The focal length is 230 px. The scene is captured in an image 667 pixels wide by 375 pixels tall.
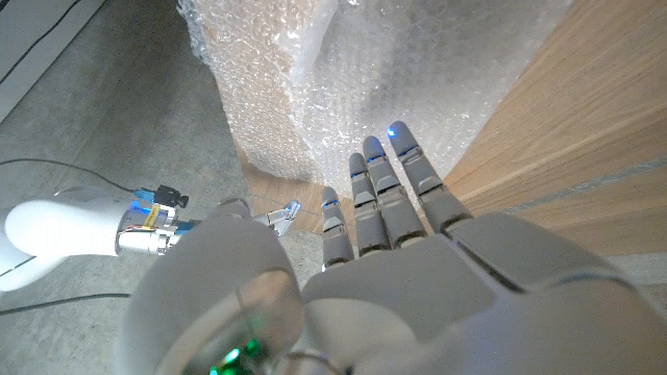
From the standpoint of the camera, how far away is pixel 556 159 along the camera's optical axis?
0.258 m

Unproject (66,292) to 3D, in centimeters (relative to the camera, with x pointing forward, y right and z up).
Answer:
(58.0, -65.5, -22.6)

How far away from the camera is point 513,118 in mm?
223

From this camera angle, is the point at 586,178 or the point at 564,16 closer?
the point at 564,16

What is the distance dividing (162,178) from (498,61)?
3.023 ft

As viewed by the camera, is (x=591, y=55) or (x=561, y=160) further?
(x=561, y=160)

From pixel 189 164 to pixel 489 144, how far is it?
87.4 centimetres

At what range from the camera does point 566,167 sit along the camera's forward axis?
264 mm

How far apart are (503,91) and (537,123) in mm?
56

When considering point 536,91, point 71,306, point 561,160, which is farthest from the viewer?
point 71,306

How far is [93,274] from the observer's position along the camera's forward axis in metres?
0.601

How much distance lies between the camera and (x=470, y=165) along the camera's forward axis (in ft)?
0.985

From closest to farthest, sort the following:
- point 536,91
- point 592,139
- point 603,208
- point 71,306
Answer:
point 536,91 → point 592,139 → point 603,208 → point 71,306

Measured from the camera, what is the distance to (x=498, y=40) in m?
0.169

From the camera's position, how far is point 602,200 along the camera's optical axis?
0.300 metres

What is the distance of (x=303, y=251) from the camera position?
32.27 inches

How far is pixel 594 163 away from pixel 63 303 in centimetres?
103.4

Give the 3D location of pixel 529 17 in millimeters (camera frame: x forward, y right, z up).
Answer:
(154, 133, 108)

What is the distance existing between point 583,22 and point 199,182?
0.905m

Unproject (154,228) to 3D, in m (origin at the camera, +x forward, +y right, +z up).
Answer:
(0.324, -0.243, -0.045)

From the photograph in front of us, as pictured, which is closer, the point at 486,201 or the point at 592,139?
the point at 592,139

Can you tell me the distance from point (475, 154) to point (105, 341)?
0.871 m

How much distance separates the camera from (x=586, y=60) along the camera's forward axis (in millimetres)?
169
